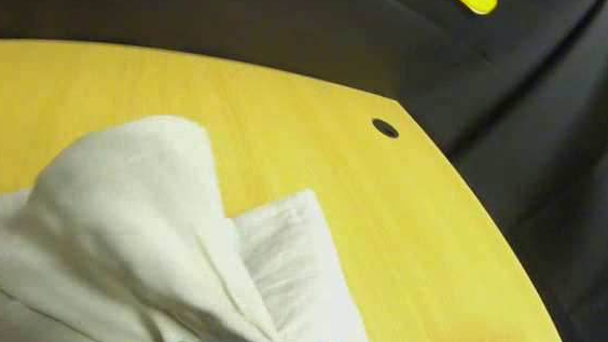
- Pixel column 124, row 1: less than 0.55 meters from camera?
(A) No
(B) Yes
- B
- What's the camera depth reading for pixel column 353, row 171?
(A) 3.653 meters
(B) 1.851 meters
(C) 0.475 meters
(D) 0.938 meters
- C
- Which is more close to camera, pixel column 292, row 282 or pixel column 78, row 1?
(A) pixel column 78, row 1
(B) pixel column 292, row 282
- B
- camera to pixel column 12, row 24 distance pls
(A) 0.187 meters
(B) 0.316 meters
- B
